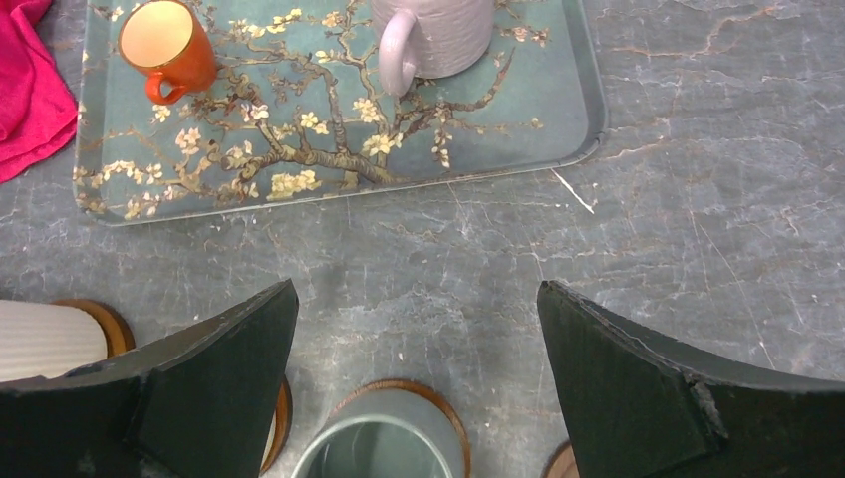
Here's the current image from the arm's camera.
**Is it untrue that the mauve cup at (432, 32) is not right of the small orange cup at (165, 49)?
a. no
b. yes**
b. yes

**Turning the picture 90 degrees anticlockwise into portrait, which half would hold the floral tray at (294, 134), the top or bottom?
a. bottom
b. top**
a. bottom

**Suppose two copies of the small orange cup at (165, 49) slid sideways at the same speed in opposite directions. Which way, left or right, is the one that exits the photo last going?
a. right
b. left**
a. right

